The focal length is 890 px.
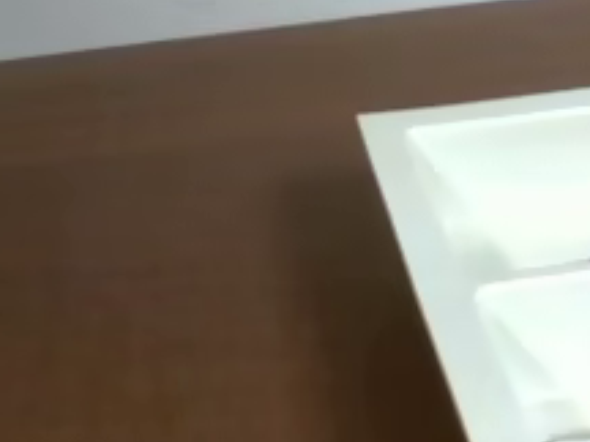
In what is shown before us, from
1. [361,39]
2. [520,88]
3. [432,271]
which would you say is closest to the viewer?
[432,271]

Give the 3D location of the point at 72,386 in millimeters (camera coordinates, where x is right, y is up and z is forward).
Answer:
(-88, -65, 340)

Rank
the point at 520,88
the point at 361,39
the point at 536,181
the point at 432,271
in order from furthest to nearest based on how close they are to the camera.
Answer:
1. the point at 361,39
2. the point at 520,88
3. the point at 536,181
4. the point at 432,271

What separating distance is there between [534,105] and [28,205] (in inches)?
9.82

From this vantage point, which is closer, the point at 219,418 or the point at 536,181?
the point at 219,418

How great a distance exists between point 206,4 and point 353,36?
10.2 cm

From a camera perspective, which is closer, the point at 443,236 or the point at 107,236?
the point at 443,236

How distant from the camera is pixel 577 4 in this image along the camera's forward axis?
0.602 metres

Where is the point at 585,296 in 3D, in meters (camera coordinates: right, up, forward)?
(0.094, -0.025, 0.305)

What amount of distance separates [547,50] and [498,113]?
0.596ft

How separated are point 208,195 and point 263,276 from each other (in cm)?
7.4

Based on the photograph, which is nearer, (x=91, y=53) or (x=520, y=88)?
(x=520, y=88)

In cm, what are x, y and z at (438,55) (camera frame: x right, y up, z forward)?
(8.5, 10.0, 55.5)

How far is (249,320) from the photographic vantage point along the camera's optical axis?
36.7 centimetres

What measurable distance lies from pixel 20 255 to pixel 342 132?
185mm

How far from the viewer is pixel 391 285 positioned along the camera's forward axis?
1.248ft

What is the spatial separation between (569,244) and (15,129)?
1.047 ft

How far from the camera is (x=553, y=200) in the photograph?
1.320 feet

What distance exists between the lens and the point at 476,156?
39.0 centimetres

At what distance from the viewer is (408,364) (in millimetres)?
342

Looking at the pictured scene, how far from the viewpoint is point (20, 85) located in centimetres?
57.4

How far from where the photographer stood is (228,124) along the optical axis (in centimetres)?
50.5

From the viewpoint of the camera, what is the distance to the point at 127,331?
365 millimetres
